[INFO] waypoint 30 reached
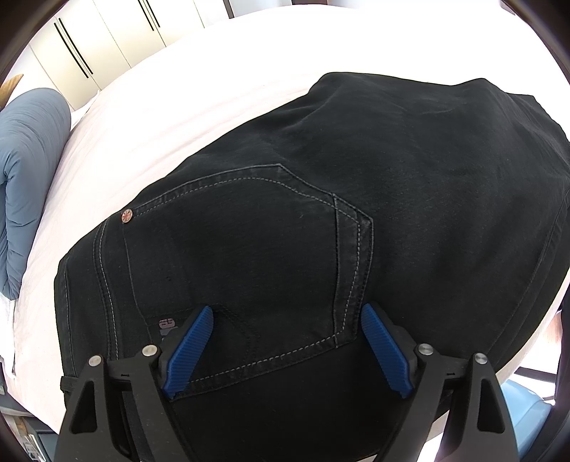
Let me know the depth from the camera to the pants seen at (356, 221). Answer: 14.9 centimetres.
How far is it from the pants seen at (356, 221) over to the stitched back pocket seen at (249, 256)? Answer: 7.9 centimetres.
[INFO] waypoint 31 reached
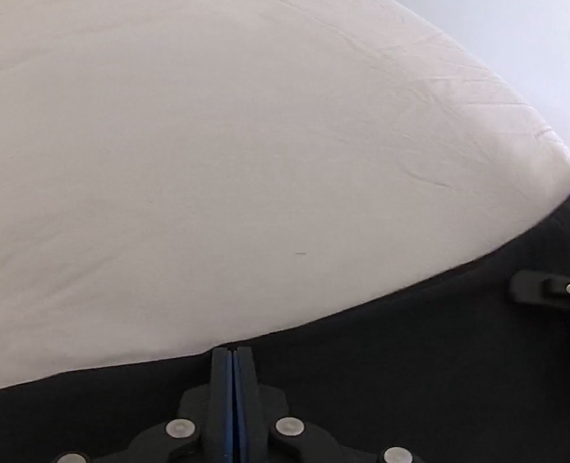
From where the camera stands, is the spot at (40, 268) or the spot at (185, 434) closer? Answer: The spot at (185, 434).
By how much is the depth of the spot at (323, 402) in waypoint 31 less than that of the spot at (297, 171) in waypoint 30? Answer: 3.6 centimetres.
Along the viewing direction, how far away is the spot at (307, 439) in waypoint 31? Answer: 7.1 centimetres.
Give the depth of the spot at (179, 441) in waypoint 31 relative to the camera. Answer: 6.6 centimetres.
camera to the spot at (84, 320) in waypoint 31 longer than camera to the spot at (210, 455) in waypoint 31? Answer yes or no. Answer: Yes.
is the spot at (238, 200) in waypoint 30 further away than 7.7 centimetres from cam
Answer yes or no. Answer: Yes.
